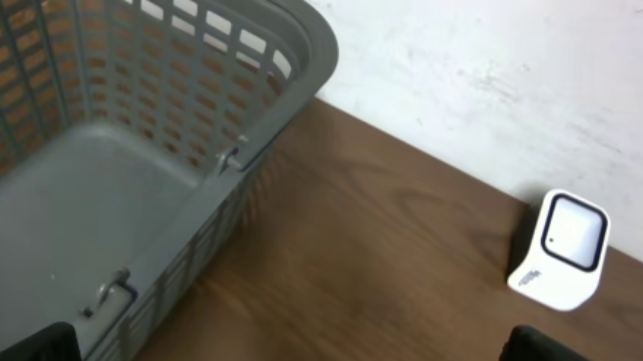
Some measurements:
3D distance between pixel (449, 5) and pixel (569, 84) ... 17 cm
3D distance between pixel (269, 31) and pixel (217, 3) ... 5 cm
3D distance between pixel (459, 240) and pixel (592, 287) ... 16 cm
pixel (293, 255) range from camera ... 56 cm
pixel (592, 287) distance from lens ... 57 cm
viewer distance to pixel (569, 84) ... 57 cm
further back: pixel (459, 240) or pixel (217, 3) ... Pixel (459, 240)
